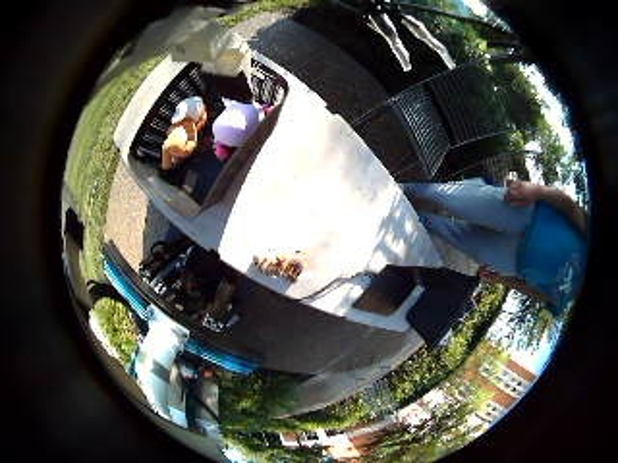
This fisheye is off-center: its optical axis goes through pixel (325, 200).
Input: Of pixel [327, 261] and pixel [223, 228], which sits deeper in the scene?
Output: Pixel [327, 261]
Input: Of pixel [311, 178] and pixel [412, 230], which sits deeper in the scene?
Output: Pixel [412, 230]
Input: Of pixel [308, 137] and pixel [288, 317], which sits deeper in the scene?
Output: Pixel [288, 317]
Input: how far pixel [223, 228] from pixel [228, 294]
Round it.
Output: 9 in
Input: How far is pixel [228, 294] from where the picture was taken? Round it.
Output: 16 in
